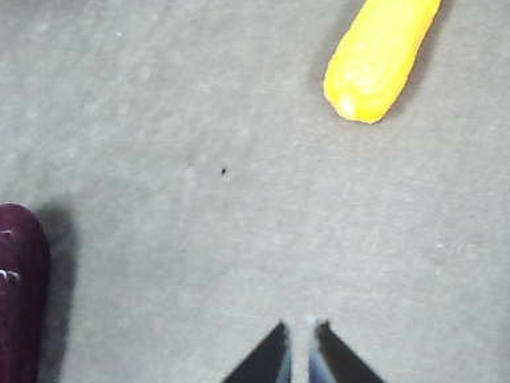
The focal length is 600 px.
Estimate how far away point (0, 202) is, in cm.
39.1
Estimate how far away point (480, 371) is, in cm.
29.4
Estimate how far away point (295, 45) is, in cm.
39.7
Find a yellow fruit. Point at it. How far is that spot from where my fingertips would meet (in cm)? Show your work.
Where the fingertips would meet: at (306, 335), depth ~ 13.4 cm
Yellow fruit: at (389, 29), depth ~ 33.9 cm
Ahead = object depth - fingertip depth = 33.9 - 13.4 = 20.5 cm
Right of the fingertips ~ 4.7 cm
Down from the fingertips ~ -13.3 cm
Total distance = sqrt(ahead**2 + right**2 + down**2) = sqrt(20.5**2 + 4.7**2 + (-13.3)**2) = 24.9 cm
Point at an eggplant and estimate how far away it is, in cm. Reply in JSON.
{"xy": [1, 322], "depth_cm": 31.4}
